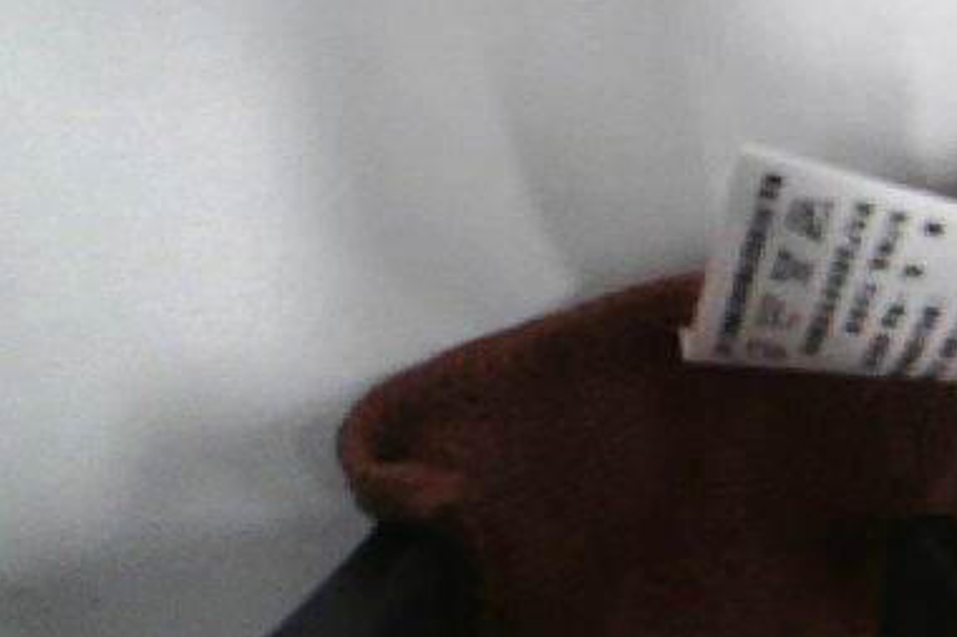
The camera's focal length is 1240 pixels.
To open up space between the gripper and the small white tag located at [847, 273], which way should the gripper move sideways?
Left.
In which vertical direction within the image would the gripper move away from the small white tag located at [847, 273]?
Down.
